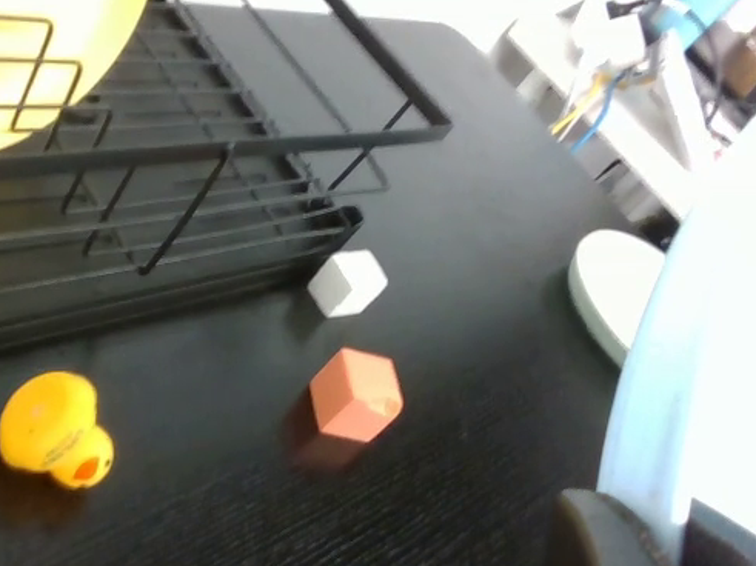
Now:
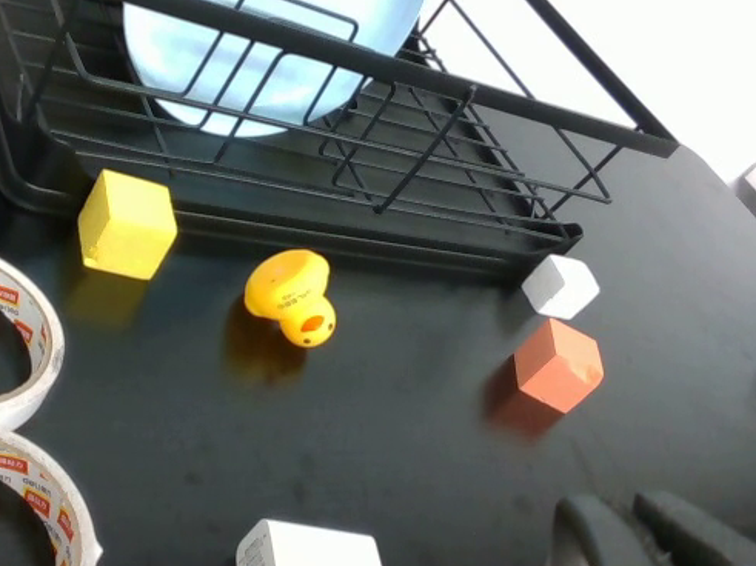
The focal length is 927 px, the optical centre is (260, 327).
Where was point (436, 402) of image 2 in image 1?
[238, 490]
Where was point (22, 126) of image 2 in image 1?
out of view
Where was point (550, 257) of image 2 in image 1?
[333, 258]
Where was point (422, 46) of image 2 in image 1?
out of view
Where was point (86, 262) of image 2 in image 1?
out of view
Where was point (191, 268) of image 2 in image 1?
out of view
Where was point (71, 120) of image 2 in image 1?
out of view
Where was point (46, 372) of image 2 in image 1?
out of view
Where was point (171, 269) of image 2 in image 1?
out of view
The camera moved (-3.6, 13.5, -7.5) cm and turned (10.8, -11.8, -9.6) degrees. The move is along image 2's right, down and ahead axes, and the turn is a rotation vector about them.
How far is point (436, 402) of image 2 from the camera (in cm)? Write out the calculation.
Match in image 1: (238, 490)
Lens distortion: small
With the camera's turn undone = (238, 490) rotated by (-10.8, 11.8, 9.6) degrees = (390, 692)
Disparity in y = 692 − 402 = 290 px
Pixels from centre = 692 − 327 = 365 px
Depth = (focal length × move down − pixels from centre × move ahead) ÷ disparity = (927 × 13.5 − 365 × (-7.5)) ÷ 290 = (12514.5 − (-2737.5)) ÷ 290 = 15252 ÷ 290 = 52.6 cm
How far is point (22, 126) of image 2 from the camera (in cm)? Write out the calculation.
Match in image 1: out of view, so can't triangulate
Estimated depth ≈ 46.9 cm
